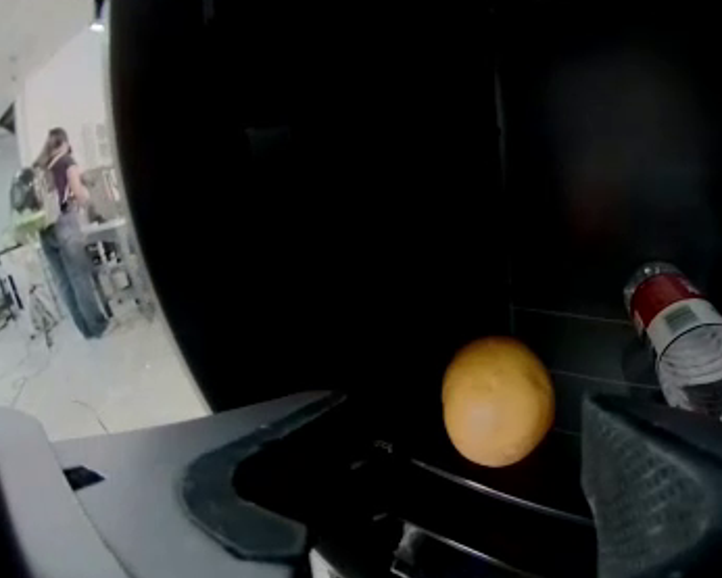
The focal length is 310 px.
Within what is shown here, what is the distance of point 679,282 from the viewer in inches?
7.01

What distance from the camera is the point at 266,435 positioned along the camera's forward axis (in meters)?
0.068

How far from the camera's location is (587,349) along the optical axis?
30.7 centimetres

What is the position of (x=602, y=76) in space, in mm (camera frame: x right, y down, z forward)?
(210, -195, 189)

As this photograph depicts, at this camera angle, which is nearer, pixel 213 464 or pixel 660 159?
pixel 213 464

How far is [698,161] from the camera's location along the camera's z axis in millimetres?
158

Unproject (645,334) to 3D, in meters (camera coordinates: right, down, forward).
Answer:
(0.221, 0.047, 0.186)

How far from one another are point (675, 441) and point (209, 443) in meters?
0.092

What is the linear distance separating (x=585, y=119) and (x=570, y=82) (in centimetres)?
4.1

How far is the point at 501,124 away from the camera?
27.9 centimetres

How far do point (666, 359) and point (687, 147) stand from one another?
196 millimetres

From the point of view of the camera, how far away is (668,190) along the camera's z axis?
0.618ft

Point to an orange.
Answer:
(495, 399)

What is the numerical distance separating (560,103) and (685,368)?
262mm

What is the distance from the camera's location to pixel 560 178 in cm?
26.0

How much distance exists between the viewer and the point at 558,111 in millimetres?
233

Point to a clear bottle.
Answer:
(689, 339)
